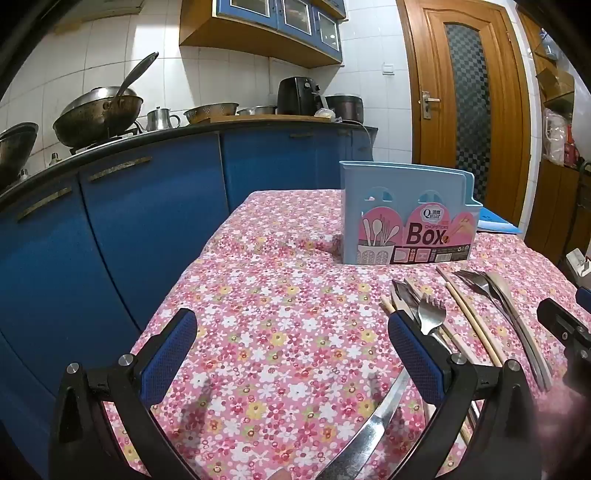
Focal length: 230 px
<question>What distance separates the steel knife @ (369,432) from the camera?</question>
<answer>9.1 cm or so.</answer>
<question>Ranking the box @ (406,214) and the surface at (430,143) by distance from the camera, which comes out farther?</question>
<answer>the surface at (430,143)</answer>
<question>When you look at this picture and think about how far things are from the camera, which would you say is nearer, the surface at (298,412) or the surface at (378,201)?</question>
<answer>Looks like the surface at (298,412).</answer>
<question>Camera-wise, the surface at (389,398) or the surface at (359,198), which is closer?</question>
<answer>the surface at (389,398)</answer>
<question>Which is the more faraway one, the surface at (441,193) or the surface at (465,355)?</question>
<answer>I'd go with the surface at (441,193).</answer>
<question>how far is it the surface at (465,355) to the steel knife @ (369,432)</question>
<answer>Just about 9.5 cm.</answer>
<question>Distance of the surface at (441,193) relative to the box @ (406,214)?</question>
<answer>That's roughly 4.9 cm.</answer>
